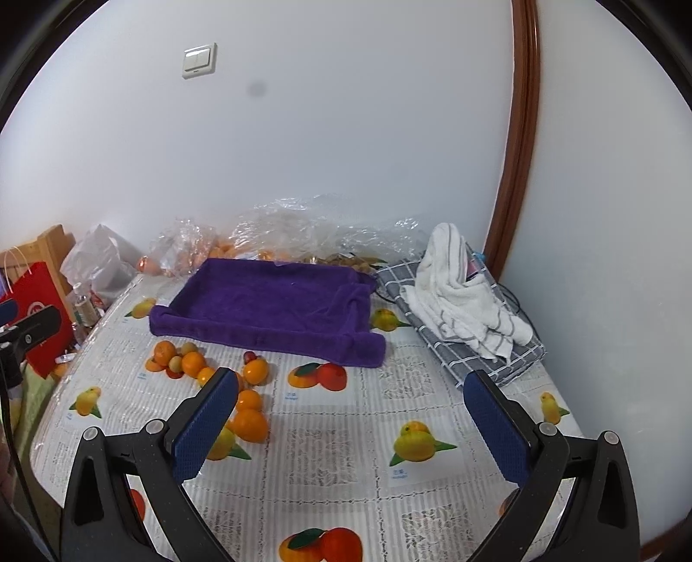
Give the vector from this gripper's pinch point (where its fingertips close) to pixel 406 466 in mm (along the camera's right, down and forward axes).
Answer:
(63, 165, 129)

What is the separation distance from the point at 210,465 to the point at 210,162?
0.620 metres

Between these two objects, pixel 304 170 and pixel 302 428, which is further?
pixel 304 170

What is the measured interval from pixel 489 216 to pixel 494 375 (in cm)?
48.8

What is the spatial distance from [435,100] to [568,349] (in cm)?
63.1

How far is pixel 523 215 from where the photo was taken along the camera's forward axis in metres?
0.571

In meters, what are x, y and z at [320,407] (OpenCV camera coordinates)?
(-0.040, 0.148, 0.324)

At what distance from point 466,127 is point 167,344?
0.770 meters

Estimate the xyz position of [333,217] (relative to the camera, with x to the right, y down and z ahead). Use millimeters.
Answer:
(-38, -165, 554)

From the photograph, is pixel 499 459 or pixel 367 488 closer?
pixel 499 459

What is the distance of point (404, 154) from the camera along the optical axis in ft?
1.824

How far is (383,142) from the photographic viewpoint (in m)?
0.538

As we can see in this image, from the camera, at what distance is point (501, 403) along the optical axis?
0.080m

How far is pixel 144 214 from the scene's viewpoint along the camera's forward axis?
1.854 feet

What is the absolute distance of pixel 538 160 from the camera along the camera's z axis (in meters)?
0.477

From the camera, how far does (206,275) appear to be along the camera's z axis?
51.1cm

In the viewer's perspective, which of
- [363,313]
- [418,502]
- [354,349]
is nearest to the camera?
[418,502]

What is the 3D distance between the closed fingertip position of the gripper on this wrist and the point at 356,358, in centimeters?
26.2

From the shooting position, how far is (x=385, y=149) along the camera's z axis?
0.547m

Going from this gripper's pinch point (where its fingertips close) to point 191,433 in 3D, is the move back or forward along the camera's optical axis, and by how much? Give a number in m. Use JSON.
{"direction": "back", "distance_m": 0.064}

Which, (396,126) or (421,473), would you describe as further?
(396,126)

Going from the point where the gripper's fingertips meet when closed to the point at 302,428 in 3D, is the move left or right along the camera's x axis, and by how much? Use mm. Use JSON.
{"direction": "left", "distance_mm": 61}

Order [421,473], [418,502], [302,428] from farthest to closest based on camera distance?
[302,428]
[421,473]
[418,502]

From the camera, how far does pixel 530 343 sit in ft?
1.345

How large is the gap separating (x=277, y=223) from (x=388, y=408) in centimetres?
46.2

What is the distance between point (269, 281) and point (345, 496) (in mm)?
433

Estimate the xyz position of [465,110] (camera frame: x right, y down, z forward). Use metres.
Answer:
(0.279, -0.448, 0.491)
